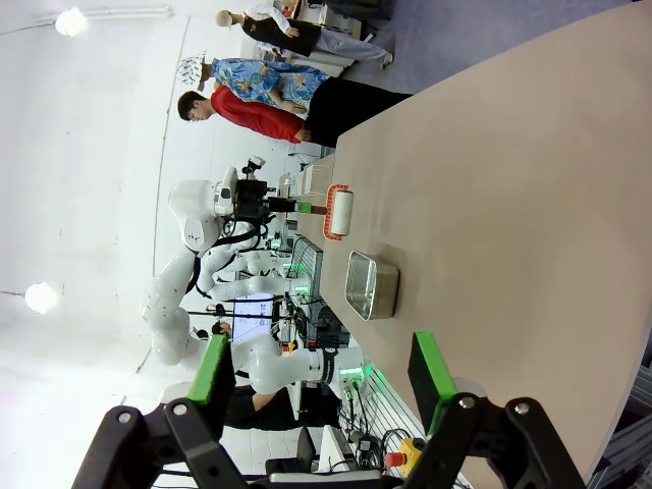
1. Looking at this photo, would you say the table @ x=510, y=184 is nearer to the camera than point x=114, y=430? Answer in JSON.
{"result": false}
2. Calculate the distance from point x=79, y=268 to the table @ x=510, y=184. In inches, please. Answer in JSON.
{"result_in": 183.4}
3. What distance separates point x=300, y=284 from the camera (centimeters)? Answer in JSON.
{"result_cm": 236.7}
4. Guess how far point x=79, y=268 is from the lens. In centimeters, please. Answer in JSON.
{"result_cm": 374.9}
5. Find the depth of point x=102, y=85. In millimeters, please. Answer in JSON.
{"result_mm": 3547}
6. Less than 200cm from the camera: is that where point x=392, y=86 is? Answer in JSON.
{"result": false}
